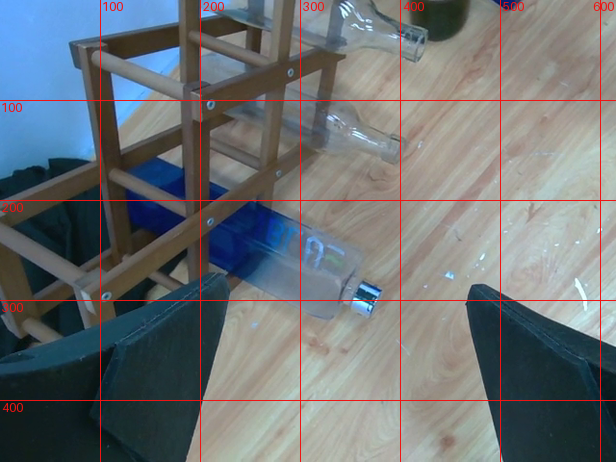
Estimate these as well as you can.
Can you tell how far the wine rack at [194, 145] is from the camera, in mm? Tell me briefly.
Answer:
The wine rack at [194, 145] sits about 319 millimetres away.
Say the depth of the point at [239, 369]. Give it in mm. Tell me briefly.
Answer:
It's about 491 millimetres away.
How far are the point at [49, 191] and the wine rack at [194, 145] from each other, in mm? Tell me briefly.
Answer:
My estimate is 138 millimetres.
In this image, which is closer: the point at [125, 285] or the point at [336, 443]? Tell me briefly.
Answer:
That would be the point at [125, 285].
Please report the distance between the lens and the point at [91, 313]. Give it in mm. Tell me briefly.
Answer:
Somewhere near 294 millimetres.
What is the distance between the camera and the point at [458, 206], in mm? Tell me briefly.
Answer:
461 millimetres, roughly.
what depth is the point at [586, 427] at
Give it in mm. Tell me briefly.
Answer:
It's about 68 millimetres away.
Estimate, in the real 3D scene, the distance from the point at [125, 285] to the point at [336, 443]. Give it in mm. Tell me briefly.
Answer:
About 284 millimetres, straight-line.
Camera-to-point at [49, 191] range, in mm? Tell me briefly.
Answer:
Roughly 361 millimetres from the viewpoint.
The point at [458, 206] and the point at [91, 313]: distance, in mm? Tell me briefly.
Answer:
Around 369 millimetres, point to point.
